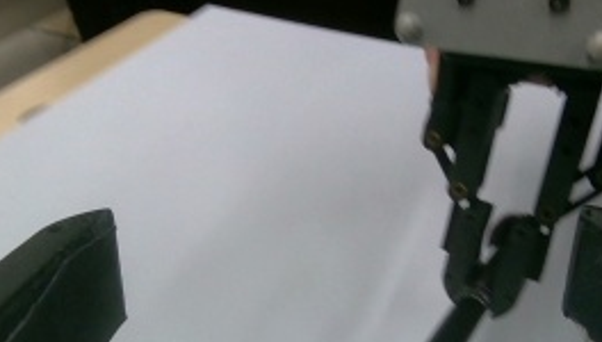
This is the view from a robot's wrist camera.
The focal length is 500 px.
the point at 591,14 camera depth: 4 in
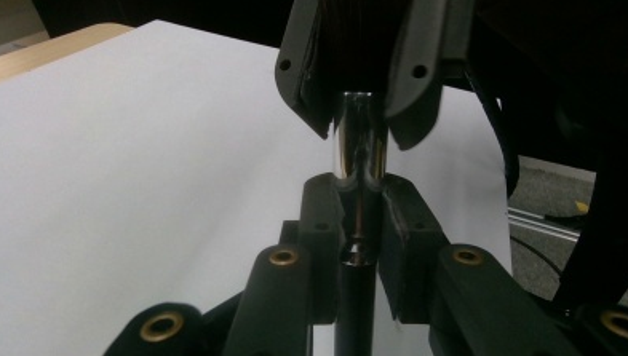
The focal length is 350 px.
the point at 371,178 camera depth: 3 in
